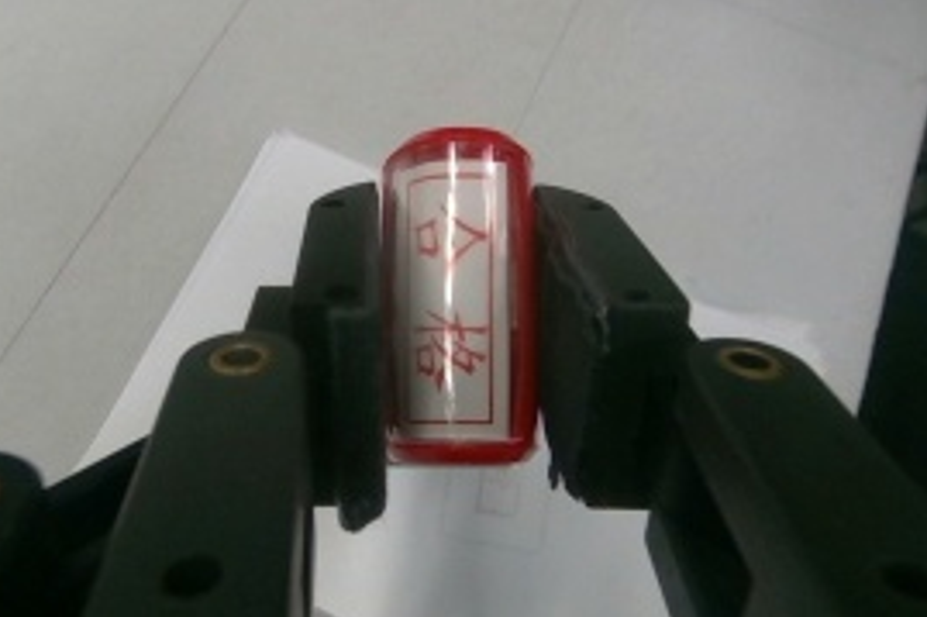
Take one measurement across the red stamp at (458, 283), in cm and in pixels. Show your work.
Real size ≈ 4.6 cm
Opposite edges: (458, 129), (458, 463)
Size in pixels = 463 − 129 = 334 px
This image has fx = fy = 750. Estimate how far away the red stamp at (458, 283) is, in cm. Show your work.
Depth = focal length × real size / size in pixels = 750 × 4.6 / 334 = 10.3 cm
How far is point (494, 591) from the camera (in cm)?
16.7
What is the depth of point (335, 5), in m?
0.23
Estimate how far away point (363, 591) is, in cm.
16.5
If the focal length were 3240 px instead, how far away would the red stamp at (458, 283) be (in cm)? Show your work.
Depth = focal length × real size / size in pixels = 3240 × 4.6 / 334 = 44.6 cm
